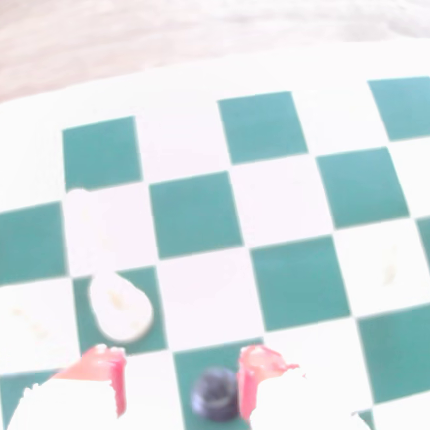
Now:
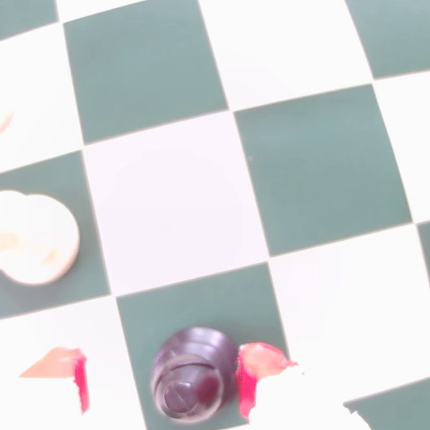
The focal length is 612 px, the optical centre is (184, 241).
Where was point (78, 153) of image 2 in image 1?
[153, 266]
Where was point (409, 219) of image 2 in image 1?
[350, 315]
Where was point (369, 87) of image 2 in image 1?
[330, 236]
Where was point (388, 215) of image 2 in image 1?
[337, 311]
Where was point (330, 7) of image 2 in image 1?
[312, 184]
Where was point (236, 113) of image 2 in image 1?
[250, 249]
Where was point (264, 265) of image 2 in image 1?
[261, 338]
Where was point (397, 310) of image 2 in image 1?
[340, 368]
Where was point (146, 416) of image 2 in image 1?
[185, 422]
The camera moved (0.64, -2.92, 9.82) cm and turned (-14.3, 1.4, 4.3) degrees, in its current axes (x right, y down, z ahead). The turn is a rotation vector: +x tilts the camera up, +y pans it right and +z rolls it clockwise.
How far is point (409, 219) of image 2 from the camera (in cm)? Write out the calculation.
In image 1: (350, 315)
Lens distortion: too large to triangulate
Depth ≈ 13.9 cm
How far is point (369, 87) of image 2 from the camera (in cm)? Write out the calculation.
In image 1: (330, 236)
Lens distortion: too large to triangulate
Depth ≈ 14.3 cm
